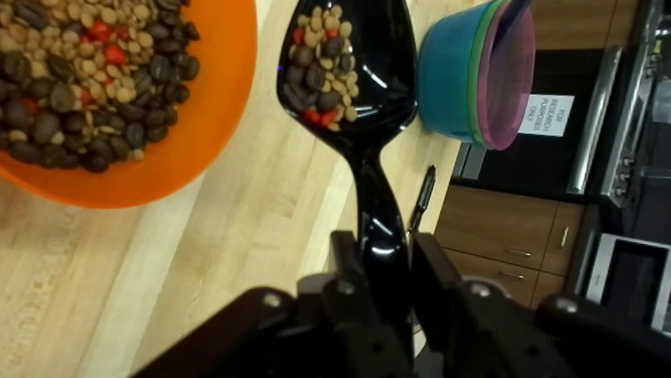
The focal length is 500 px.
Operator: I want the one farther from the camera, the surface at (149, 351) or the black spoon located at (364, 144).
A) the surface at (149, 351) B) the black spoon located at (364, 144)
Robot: A)
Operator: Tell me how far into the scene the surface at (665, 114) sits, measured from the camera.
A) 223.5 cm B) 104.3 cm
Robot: A)
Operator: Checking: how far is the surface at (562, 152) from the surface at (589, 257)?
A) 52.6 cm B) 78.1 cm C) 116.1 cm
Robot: A)
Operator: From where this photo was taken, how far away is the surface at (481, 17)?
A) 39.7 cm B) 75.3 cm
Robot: A)
